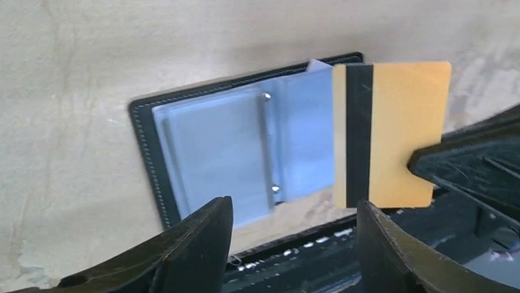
Give the straight-line distance between the card holder at (236,135) and the tool tip. Round it. Tell me briefly. -> The card holder at (236,135) is located 10 cm from the end effector's fingertips.
